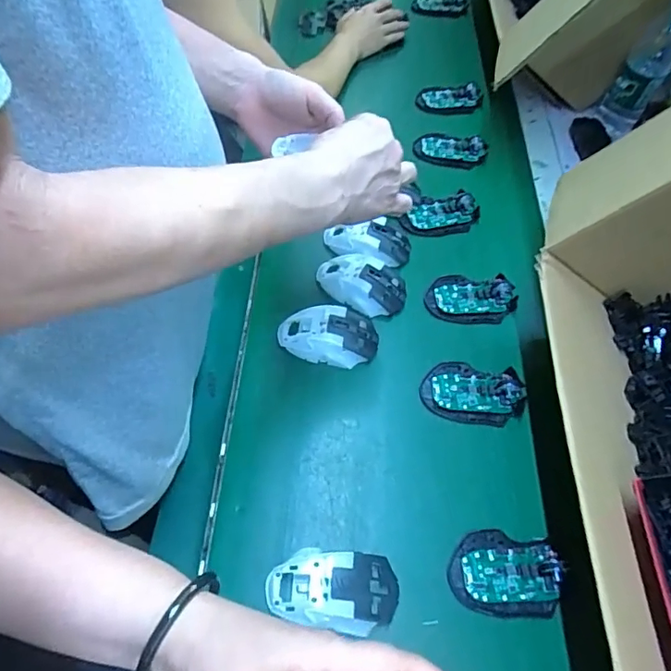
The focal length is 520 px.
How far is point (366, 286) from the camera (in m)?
0.642
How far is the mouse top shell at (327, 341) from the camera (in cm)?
61.2
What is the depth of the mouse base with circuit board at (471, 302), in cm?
66.7
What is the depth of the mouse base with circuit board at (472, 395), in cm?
59.3
